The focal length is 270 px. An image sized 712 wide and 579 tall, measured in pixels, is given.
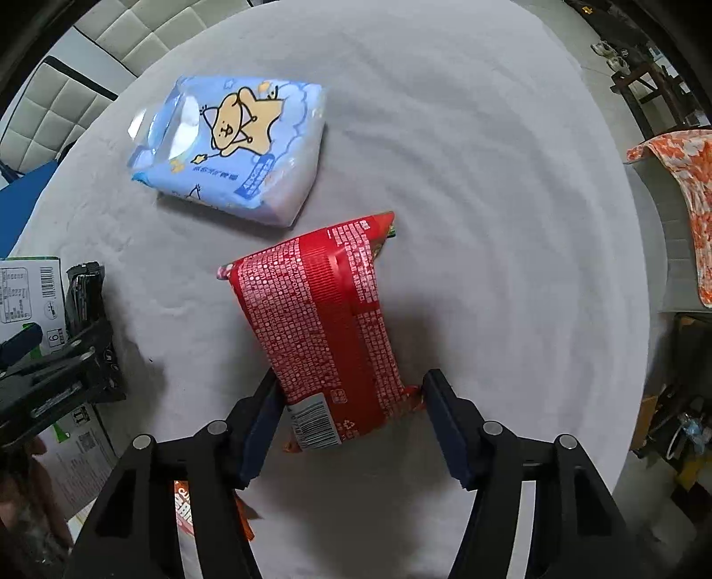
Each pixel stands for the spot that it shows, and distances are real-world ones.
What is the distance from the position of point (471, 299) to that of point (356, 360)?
0.065 m

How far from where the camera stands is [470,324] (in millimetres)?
128

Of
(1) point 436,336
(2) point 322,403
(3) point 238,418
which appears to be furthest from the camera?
(1) point 436,336

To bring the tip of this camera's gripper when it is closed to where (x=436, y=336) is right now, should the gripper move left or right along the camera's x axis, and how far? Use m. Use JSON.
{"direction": "right", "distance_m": 0.038}

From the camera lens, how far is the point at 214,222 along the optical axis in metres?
0.137

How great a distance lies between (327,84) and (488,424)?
0.179 metres

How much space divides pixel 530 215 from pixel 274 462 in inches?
8.30

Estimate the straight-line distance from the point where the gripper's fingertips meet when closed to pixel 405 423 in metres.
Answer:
0.041

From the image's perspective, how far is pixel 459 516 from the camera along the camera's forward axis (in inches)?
5.61

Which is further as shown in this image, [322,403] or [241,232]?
[241,232]

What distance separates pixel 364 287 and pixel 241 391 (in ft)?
0.339

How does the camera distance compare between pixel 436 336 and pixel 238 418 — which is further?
pixel 436 336

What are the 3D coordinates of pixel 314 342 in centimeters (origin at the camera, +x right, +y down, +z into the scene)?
(-1.6, 1.6, 10.3)

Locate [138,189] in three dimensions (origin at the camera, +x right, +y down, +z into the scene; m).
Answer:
(-0.159, -0.082, 0.139)

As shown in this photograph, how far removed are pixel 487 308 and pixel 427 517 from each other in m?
0.152

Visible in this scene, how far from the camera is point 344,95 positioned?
12.0 cm

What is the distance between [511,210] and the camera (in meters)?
0.118

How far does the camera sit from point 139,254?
14.6cm

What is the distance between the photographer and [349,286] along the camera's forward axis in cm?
10.0

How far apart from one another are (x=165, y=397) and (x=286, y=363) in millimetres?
134

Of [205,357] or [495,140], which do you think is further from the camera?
[205,357]

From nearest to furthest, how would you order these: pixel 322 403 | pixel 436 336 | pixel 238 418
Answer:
pixel 238 418 → pixel 322 403 → pixel 436 336

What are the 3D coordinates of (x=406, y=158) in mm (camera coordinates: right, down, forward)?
(25, -72, 121)

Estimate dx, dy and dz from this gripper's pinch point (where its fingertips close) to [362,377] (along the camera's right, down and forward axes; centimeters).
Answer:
(0.1, -0.6, -2.1)

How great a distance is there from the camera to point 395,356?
5.25 inches

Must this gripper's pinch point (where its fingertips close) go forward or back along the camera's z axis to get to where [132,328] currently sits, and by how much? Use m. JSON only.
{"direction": "forward", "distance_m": 0.026}

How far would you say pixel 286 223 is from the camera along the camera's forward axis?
122 millimetres
